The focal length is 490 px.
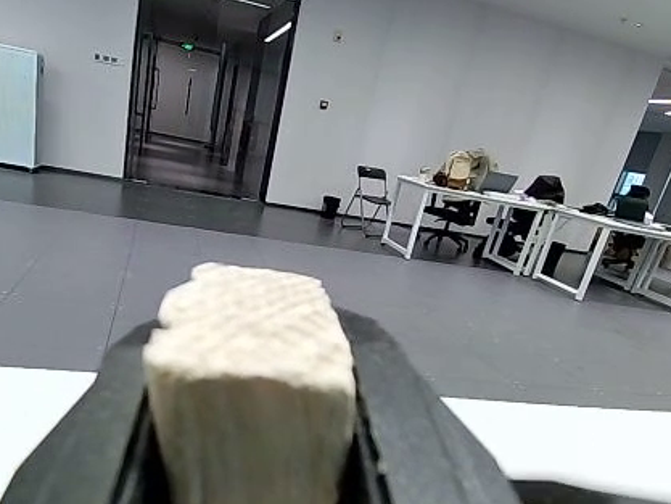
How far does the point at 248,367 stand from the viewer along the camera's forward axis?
0.057 m

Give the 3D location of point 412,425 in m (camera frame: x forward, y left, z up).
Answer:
(0.059, -0.009, -0.021)

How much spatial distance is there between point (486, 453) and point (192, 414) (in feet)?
0.118

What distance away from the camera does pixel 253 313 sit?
0.070m

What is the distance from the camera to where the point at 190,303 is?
71 mm

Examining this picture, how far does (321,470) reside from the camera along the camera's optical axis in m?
0.060

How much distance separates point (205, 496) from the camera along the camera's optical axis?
0.059 metres

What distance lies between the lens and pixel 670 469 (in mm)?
492

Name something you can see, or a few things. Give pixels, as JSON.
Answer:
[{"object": "dark glass doorway", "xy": [206, 66]}]

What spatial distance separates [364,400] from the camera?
61 mm

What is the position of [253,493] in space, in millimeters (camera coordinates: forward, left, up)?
(59, 11, -31)

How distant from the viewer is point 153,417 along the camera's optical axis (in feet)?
0.190

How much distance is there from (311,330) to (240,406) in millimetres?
16
